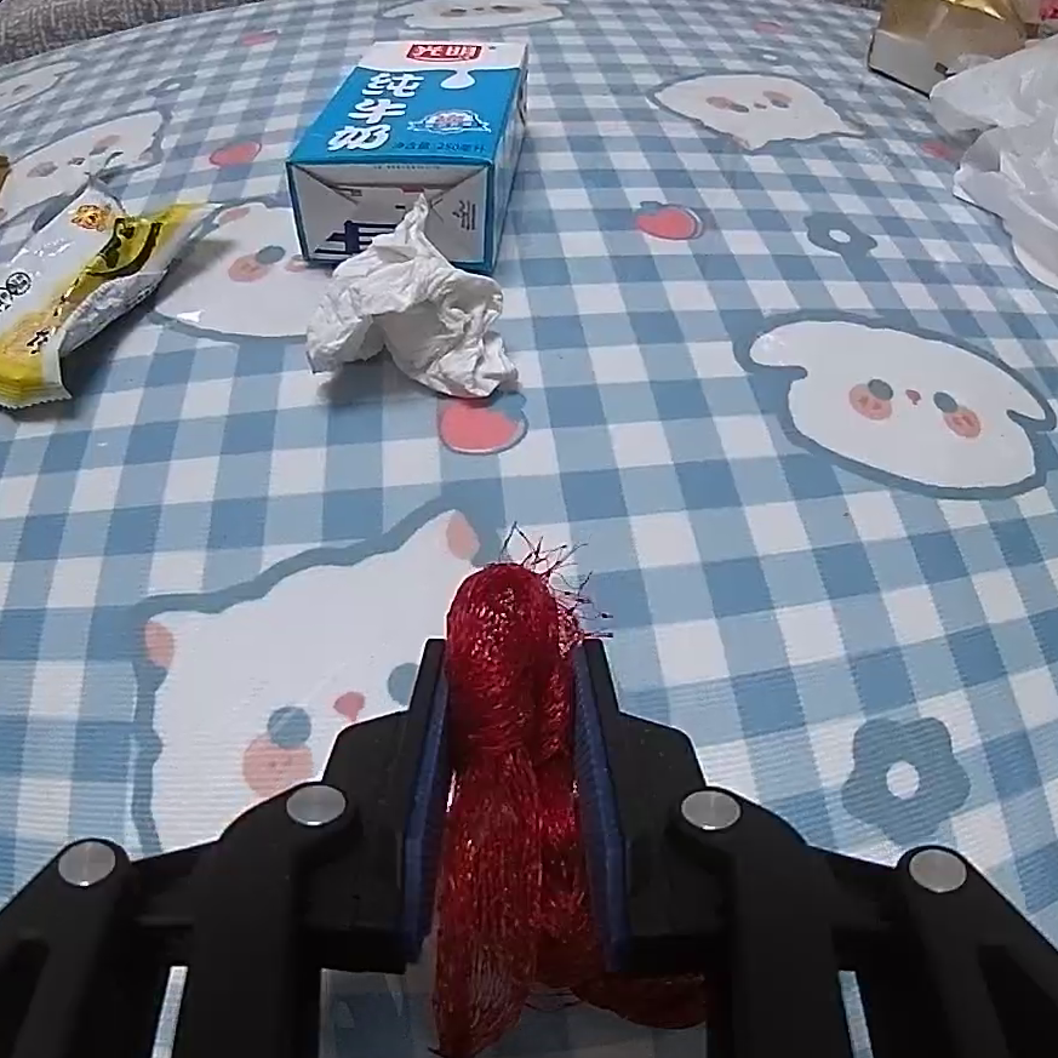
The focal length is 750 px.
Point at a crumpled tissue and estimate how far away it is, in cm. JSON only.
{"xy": [418, 318], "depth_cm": 19.3}
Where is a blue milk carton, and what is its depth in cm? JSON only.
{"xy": [418, 148], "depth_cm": 20.6}
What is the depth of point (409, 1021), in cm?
11.3
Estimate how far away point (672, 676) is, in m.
0.16
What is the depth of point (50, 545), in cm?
17.2
